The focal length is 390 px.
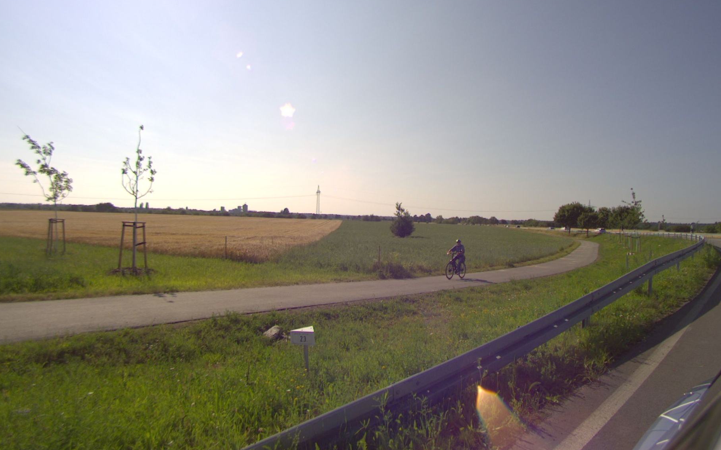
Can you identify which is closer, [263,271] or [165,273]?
[165,273]

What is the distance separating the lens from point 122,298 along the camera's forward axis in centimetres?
897

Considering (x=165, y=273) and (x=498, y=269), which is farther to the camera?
(x=498, y=269)

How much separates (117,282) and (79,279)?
89 cm

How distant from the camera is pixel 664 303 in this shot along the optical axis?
7.30 metres

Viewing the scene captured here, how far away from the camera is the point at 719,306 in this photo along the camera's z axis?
7.11 m

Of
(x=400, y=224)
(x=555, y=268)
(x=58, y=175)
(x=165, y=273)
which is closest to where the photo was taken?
(x=165, y=273)

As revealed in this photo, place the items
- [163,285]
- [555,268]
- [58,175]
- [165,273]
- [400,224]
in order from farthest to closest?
[400,224] > [555,268] > [58,175] > [165,273] > [163,285]

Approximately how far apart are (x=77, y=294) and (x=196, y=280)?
327 centimetres

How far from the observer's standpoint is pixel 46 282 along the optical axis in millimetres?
9646

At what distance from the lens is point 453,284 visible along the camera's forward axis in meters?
14.8

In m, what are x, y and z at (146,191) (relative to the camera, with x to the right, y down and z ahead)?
(-7.65, -1.14, 14.05)

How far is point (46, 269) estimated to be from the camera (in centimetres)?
1178

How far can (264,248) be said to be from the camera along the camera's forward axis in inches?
842

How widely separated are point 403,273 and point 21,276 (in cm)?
1260

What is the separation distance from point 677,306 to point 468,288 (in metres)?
6.32

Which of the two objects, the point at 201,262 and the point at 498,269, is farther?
the point at 498,269

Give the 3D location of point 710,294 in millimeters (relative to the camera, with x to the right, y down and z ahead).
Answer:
(7366, 1398, 8347)

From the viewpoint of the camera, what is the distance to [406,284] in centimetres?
1408

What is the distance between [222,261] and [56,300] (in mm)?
9877

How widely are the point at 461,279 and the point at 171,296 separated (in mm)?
11446

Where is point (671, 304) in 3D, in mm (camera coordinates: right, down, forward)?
(5692, 1405, 7267)

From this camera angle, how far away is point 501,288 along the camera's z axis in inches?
560
